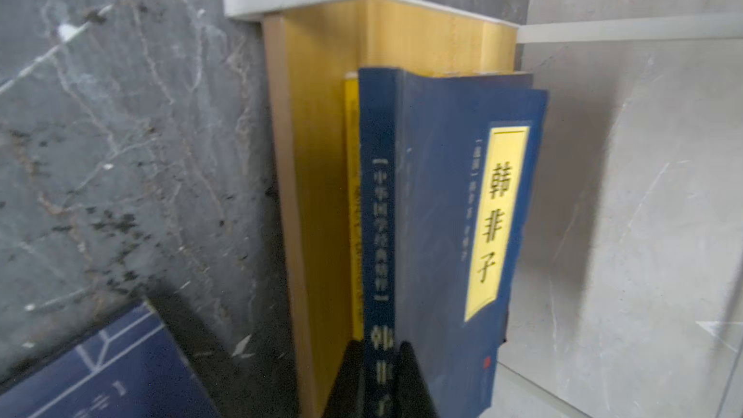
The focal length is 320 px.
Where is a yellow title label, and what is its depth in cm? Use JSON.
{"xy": [506, 145], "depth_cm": 15.0}
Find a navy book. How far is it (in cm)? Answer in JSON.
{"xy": [448, 133], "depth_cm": 11.3}
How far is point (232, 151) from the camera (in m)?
0.130
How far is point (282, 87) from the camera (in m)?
0.106
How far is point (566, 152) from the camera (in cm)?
36.5
